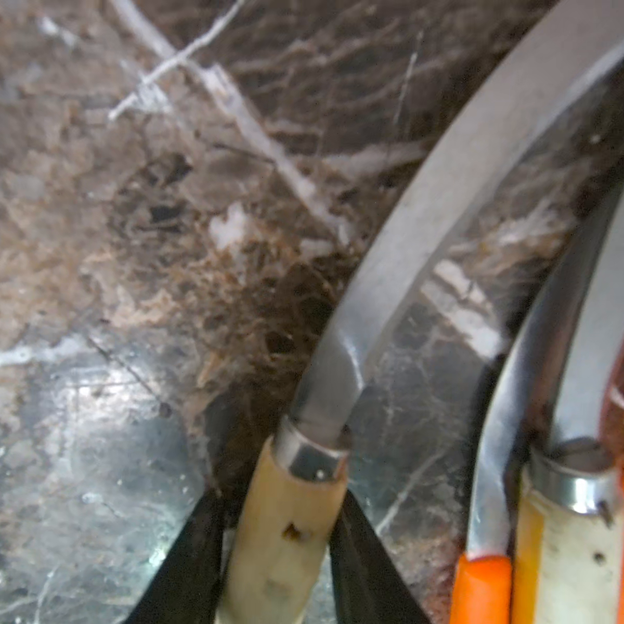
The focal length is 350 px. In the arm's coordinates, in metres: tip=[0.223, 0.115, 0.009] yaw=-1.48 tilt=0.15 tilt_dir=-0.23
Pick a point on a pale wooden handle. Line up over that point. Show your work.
Pale wooden handle: at (293, 508)
Where the gripper would land: (278, 509)
Gap right in the picture ≈ 0.003 m
Gap up in the picture ≈ 0.019 m
Picture right, in the arm's axes = (cos(yaw), sin(yaw)) = (cos(-1.48), sin(-1.48)) = (0.091, -0.996)
Picture up, in the arm's axes = (-sin(yaw), cos(yaw)) = (0.996, 0.091)
Move = gap right * picture right + gap up * picture up = 0.003 * (0.091, -0.996) + 0.019 * (0.996, 0.091) = (0.019, -0.001) m
Goal = tip + move = (0.223, 0.115) + (0.019, -0.001) = (0.242, 0.114) m
Length of the move = sqrt(0.019^2 + (-0.001)^2) = 0.019 m
Lined up before moving (within 0.02 m)? 0.019 < 0.02, so yes
